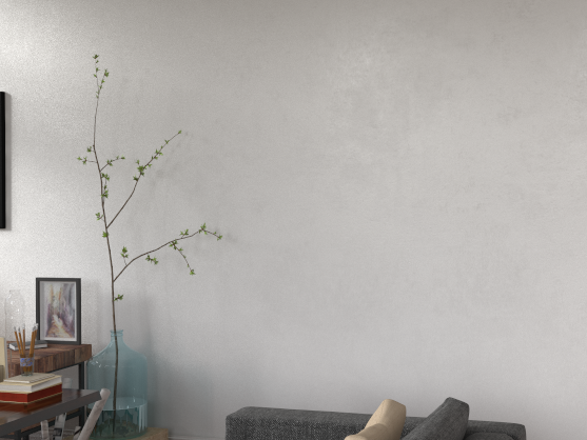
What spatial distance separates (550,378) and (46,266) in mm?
2958

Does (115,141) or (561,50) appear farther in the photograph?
(115,141)

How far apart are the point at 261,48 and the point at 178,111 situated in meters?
0.60

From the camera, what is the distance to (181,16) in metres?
5.26

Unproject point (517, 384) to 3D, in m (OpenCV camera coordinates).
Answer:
(1.12, 0.82, 4.60)

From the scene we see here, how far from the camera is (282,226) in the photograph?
506cm

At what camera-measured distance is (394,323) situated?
191 inches

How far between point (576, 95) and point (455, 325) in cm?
131

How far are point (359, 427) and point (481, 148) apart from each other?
163 cm

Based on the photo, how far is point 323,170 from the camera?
196 inches

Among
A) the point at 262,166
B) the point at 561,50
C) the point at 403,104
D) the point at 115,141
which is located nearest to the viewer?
the point at 561,50

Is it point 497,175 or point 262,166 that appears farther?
point 262,166

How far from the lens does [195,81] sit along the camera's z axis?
5.24m

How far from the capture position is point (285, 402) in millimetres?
5086

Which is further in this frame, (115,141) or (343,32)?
(115,141)

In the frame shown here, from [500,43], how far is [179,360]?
97.0 inches

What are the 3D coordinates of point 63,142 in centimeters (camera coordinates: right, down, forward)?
(-133, -45, 557)

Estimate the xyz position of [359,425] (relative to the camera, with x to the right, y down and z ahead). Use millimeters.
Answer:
(268, 825, 3769)

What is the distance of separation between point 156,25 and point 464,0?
1766mm

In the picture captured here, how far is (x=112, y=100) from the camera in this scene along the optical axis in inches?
214

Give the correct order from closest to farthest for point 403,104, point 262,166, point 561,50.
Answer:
point 561,50 < point 403,104 < point 262,166

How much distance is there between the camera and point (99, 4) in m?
5.46

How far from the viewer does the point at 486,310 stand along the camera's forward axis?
183 inches
